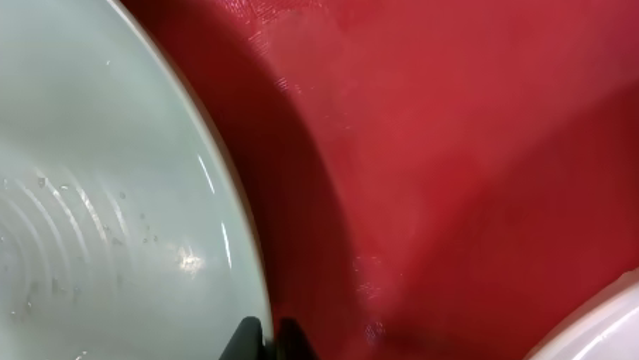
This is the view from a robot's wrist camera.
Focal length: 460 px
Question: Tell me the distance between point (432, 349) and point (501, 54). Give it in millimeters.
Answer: 60 millimeters.

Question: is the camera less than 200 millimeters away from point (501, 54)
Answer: Yes.

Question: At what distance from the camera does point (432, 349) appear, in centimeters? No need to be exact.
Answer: 10 centimeters.

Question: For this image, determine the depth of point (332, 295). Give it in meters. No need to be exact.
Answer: 0.10 meters.

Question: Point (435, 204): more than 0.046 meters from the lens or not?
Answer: Yes.

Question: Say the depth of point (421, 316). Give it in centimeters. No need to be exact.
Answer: 10 centimeters.

